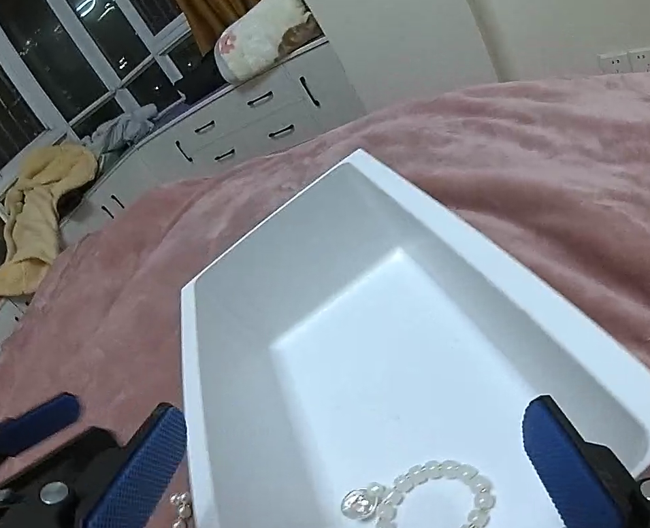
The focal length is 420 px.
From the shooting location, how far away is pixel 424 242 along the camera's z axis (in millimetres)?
247

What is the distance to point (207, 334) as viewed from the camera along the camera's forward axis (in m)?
0.284

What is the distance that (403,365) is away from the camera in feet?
0.916

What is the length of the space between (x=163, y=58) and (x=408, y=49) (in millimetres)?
1959

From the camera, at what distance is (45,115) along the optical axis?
2132 mm

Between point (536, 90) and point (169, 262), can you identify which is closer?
point (536, 90)

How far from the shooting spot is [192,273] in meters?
0.546

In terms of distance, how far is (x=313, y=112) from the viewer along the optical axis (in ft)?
5.105

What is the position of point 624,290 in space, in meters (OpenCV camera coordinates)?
(0.176, 0.014, 0.201)

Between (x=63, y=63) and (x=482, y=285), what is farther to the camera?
(x=63, y=63)

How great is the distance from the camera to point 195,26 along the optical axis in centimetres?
192.1

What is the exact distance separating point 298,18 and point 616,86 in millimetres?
1206

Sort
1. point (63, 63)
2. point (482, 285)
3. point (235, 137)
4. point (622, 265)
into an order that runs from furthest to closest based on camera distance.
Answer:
point (63, 63) → point (235, 137) → point (622, 265) → point (482, 285)

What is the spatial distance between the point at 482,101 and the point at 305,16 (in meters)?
1.081

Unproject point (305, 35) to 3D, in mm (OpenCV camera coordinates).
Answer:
(-79, -806, 1317)

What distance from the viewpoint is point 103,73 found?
96.42 inches

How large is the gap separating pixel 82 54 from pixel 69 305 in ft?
8.716

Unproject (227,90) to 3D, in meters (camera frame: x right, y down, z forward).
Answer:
(-0.412, -0.720, 1.607)

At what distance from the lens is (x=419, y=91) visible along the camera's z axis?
102.2cm

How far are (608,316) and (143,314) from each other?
53.1 cm

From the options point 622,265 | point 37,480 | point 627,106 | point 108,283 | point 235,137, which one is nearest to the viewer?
point 37,480

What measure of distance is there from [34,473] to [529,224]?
314 mm

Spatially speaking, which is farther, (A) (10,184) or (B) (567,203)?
(A) (10,184)
